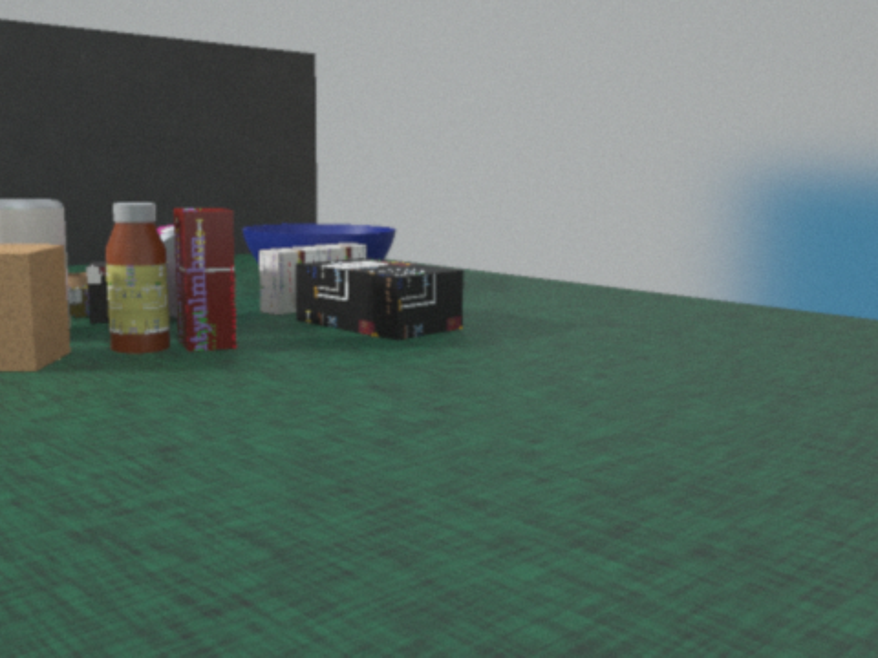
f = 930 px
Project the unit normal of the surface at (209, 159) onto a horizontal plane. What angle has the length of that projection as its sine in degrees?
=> about 90 degrees
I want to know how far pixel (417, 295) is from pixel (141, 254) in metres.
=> about 0.221 metres
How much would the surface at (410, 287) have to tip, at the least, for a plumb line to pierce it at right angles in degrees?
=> about 90 degrees
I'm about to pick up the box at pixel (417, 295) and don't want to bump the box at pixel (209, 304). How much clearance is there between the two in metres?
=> about 0.098 metres
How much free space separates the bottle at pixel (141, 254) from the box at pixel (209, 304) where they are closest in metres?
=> about 0.008 metres
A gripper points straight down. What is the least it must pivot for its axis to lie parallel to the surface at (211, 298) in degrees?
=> about 0 degrees
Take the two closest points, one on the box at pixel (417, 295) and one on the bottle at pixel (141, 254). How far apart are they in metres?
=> about 0.142 metres
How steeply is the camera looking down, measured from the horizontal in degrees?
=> about 10 degrees
